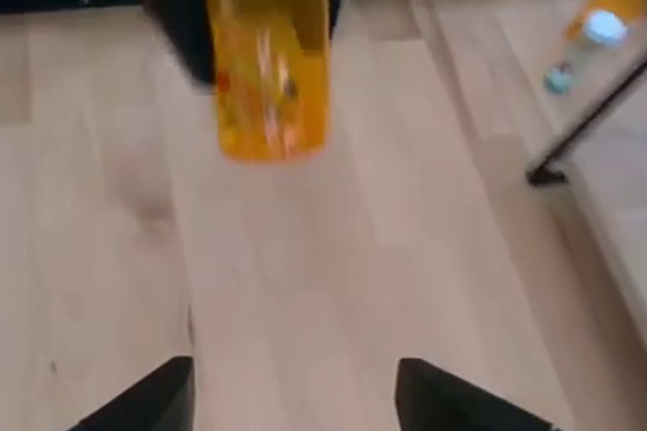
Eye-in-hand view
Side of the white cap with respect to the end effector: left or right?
Right, as far as I can tell.
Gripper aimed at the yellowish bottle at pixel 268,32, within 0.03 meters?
No
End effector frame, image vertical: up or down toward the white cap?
Up in the wrist-cam view.
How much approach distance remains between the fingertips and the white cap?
The white cap is 0.344 meters ahead.
